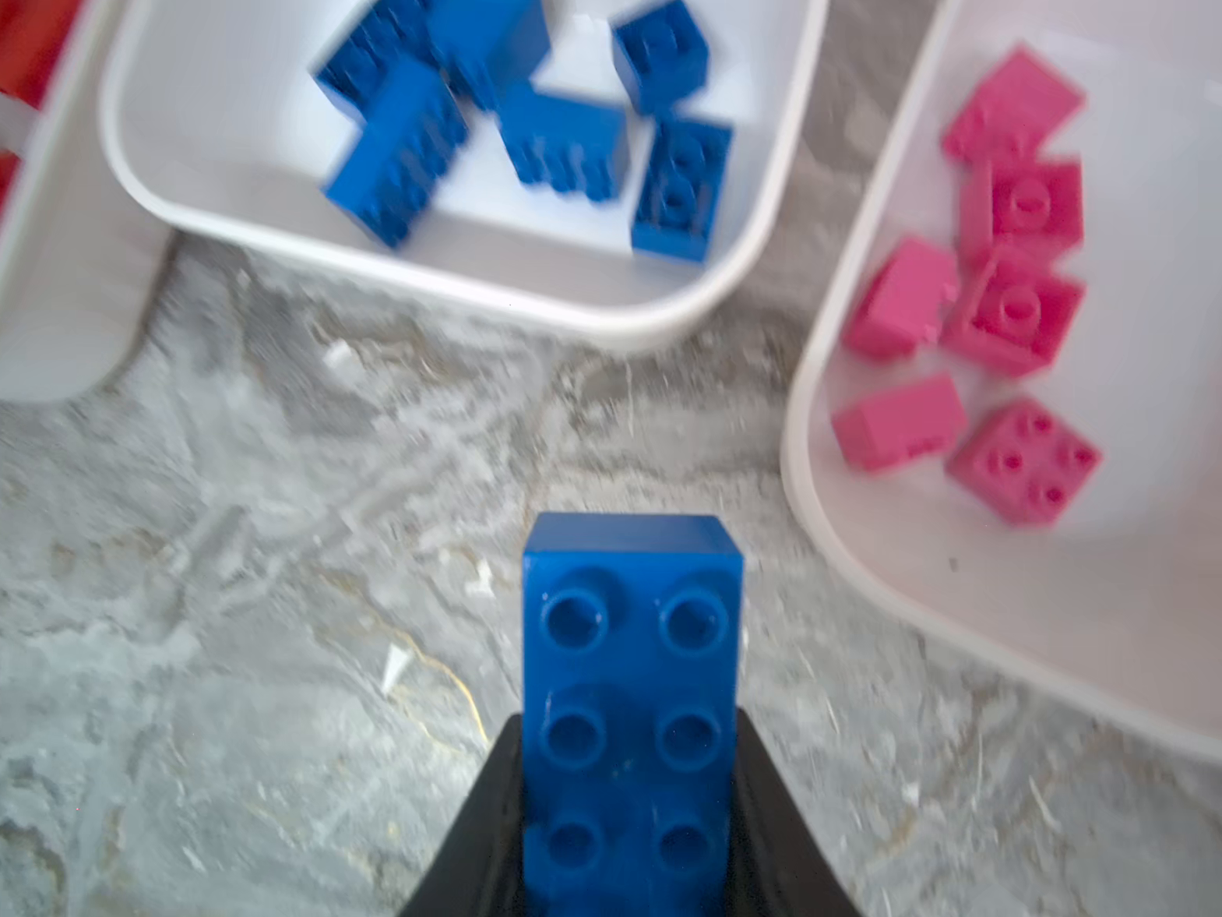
To get the pink square brick at (x=906, y=422) out of the picture by the longest sideways route, do I slide it left or right?
left
Sweeping the pink square brick at (x=906, y=422) closer to the square blue brick at (x=677, y=198): fingers go on which side of the pink square brick at (x=906, y=422), right or left, in the camera view?
right
If y grows downward from the top of the photo, does the pink square brick at (x=906, y=422) have a bigger y than the square blue brick at (x=677, y=198)?
yes
